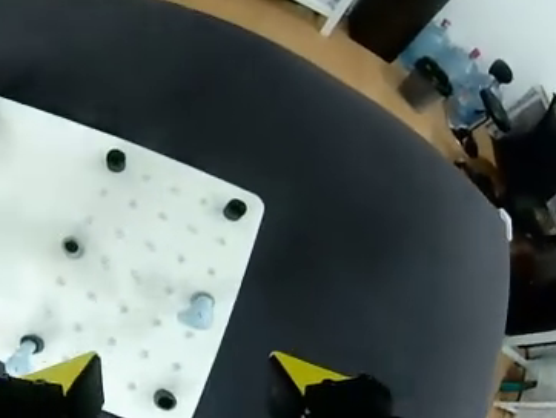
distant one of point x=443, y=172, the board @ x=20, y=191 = Point x=443, y=172
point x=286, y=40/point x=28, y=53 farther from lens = Point x=286, y=40
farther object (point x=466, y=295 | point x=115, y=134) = Point x=466, y=295
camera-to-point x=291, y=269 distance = 0.22 m
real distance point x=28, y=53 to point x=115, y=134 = 0.12 m
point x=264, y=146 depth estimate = 0.25 m
